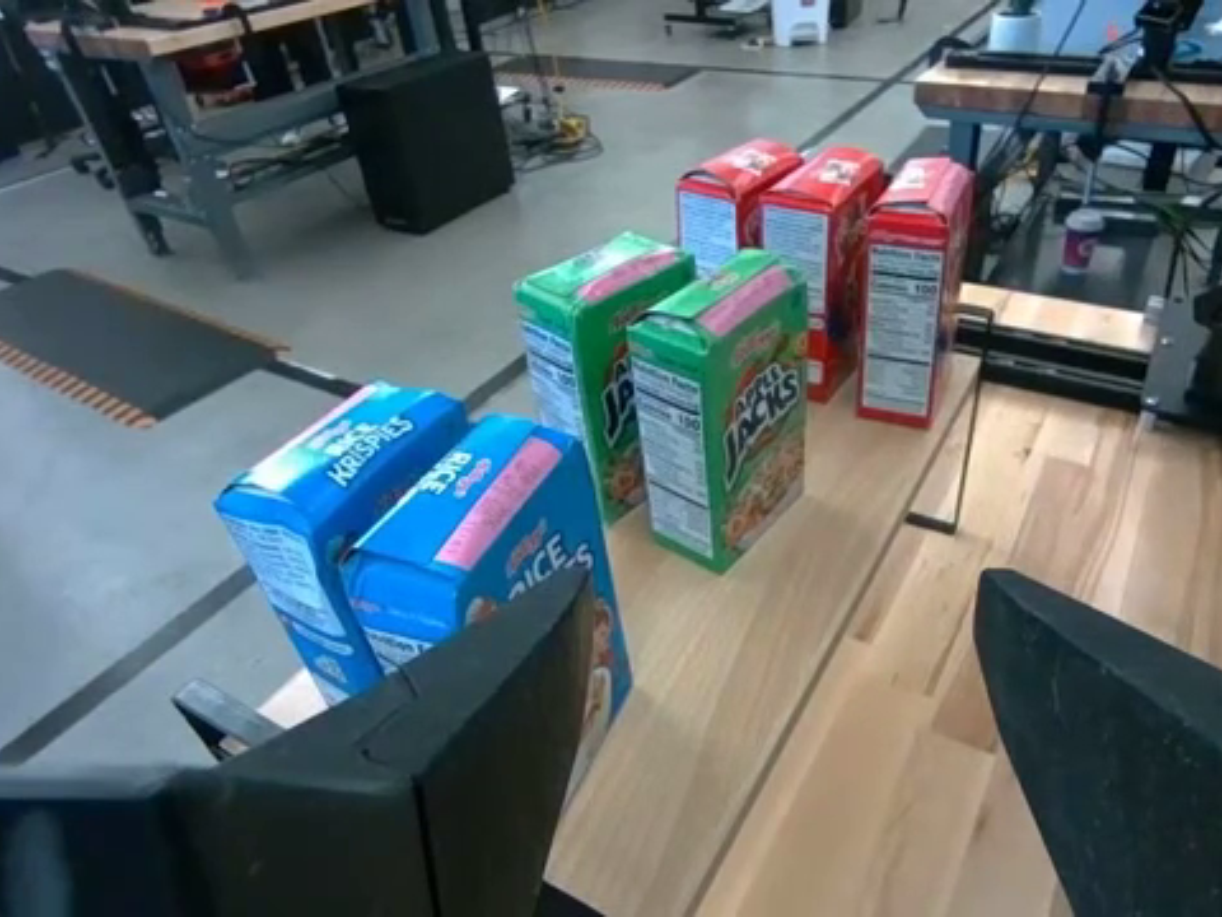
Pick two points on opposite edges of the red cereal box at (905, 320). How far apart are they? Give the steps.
Actual span ≈ 13.9 cm
Opposite edges: (892, 420), (927, 158)
Span in the image = √((927 - 892)² + (420 - 158)²) = 264 px
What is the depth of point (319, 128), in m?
3.560
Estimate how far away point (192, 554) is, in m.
1.911
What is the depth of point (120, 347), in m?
2.758
